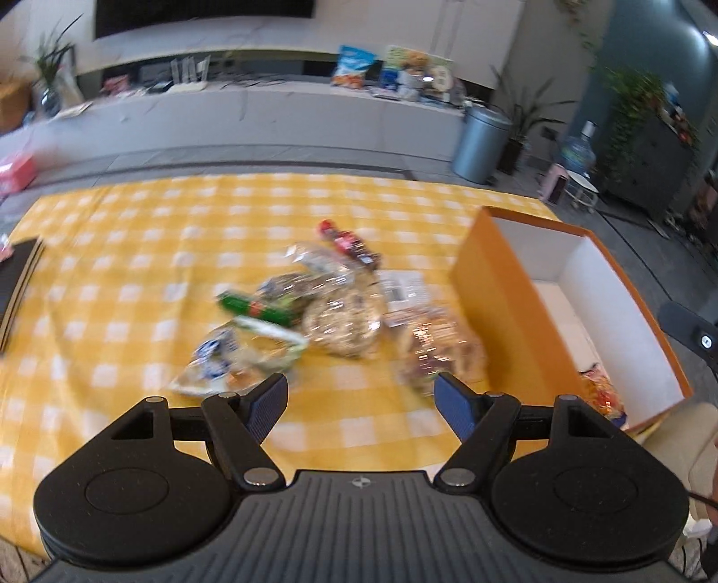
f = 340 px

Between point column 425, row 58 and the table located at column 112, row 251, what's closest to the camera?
the table located at column 112, row 251
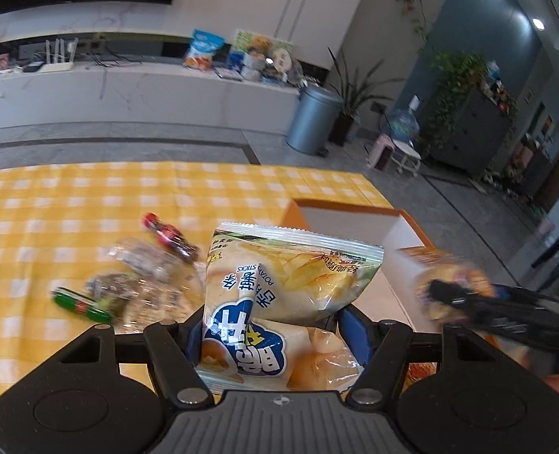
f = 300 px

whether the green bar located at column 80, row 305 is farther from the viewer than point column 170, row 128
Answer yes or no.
no
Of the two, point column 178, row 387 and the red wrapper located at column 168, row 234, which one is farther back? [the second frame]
the red wrapper located at column 168, row 234
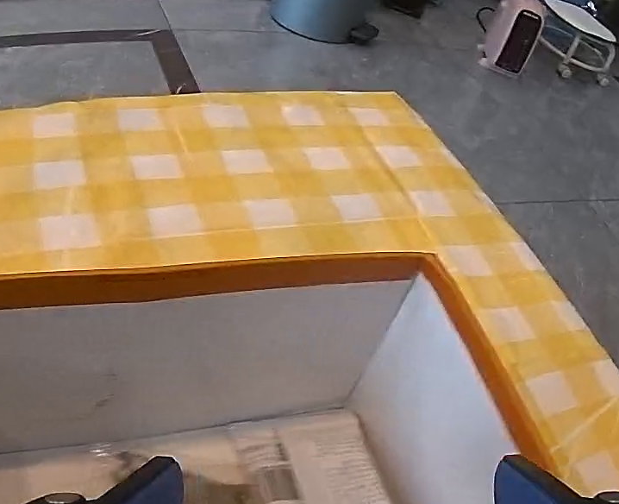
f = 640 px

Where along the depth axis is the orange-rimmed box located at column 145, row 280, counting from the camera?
8.6 in
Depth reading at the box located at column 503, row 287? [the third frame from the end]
12.9 in
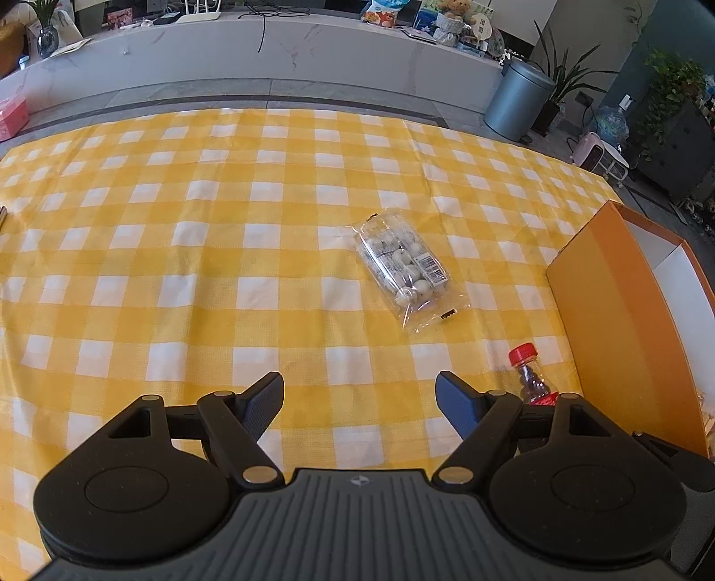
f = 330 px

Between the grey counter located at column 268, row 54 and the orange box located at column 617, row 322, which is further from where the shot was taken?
the grey counter
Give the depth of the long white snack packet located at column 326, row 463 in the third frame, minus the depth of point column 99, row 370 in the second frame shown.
9.0 in
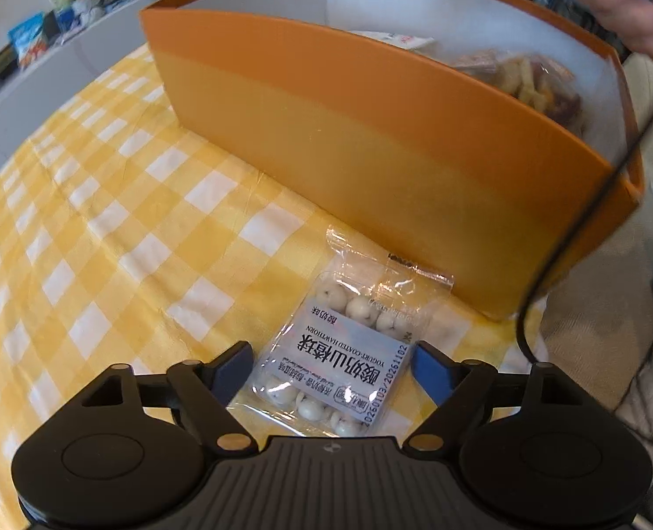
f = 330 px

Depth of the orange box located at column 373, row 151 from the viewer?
5.3 in
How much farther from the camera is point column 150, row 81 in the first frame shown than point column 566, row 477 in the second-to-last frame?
47.5 in
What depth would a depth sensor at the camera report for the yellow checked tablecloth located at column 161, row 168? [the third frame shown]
16.5 in
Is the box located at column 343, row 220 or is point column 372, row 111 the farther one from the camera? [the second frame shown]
point column 372, row 111
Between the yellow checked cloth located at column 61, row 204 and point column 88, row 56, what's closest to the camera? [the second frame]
the yellow checked cloth located at column 61, row 204
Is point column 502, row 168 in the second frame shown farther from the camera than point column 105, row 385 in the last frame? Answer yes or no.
yes
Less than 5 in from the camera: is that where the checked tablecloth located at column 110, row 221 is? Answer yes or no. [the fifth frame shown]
no
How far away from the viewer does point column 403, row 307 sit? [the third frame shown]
11.1 in
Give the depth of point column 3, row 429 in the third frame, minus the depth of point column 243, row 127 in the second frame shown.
-58.4 in
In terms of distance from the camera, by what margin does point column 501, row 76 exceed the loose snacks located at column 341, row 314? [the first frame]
49.8 in
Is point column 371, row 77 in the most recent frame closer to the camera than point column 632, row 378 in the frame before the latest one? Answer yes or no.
yes
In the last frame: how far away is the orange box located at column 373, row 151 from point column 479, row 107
2.2 in
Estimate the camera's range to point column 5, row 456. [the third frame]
9.9 in
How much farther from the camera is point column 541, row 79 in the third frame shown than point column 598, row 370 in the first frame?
55.5 in
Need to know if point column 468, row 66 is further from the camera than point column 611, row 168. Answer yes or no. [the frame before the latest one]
no
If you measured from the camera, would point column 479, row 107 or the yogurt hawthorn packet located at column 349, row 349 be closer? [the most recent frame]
point column 479, row 107
